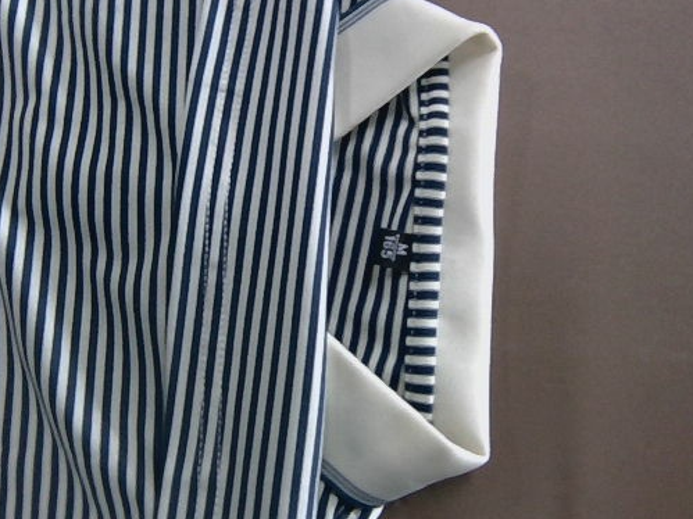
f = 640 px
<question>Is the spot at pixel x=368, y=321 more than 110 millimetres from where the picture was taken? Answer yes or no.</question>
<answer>Yes.</answer>
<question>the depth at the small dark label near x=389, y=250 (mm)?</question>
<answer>233</answer>
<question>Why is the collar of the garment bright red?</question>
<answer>The collar isn't red; it is a plain off-white.</answer>
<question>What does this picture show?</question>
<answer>A striped garment with a plain pale collar lies on its side on a brownish surface, with a small size tag inside the neck.</answer>
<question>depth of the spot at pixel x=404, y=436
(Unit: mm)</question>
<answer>218</answer>
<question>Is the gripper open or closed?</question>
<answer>Can't tell; no gripper is visible.</answer>
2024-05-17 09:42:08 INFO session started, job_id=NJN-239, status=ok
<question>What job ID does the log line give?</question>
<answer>The job ID in the log line is NJN-239.</answer>
